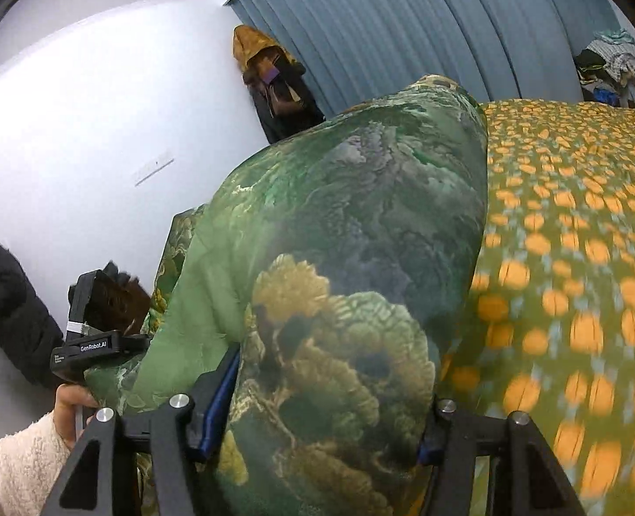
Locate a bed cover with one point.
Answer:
[582,246]

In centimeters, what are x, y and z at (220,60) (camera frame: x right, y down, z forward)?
(-77.8, -164.0, 165.7)

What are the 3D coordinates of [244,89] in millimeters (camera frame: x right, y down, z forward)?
(-607, -1439, 1896)

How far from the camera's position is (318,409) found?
0.228 ft

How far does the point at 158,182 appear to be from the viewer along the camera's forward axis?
1.476 m

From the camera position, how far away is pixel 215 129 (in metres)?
1.758

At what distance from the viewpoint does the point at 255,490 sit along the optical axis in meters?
0.059

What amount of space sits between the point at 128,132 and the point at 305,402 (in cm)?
187.7

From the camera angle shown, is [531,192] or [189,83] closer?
[531,192]

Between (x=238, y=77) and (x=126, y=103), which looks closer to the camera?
(x=126, y=103)

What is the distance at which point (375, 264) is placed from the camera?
79 mm

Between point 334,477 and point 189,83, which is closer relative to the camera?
point 334,477

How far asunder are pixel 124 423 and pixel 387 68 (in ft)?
7.841

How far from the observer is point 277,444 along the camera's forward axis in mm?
67

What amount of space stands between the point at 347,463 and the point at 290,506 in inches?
0.92

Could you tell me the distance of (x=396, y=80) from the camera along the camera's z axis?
1.760 m

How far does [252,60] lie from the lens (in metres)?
1.662

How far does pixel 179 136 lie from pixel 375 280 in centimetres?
195.3
